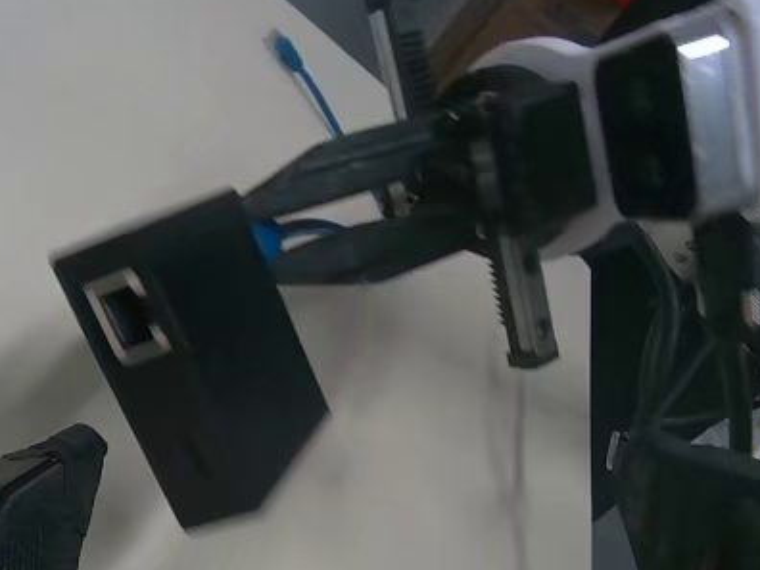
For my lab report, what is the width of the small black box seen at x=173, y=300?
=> roughly 36 mm
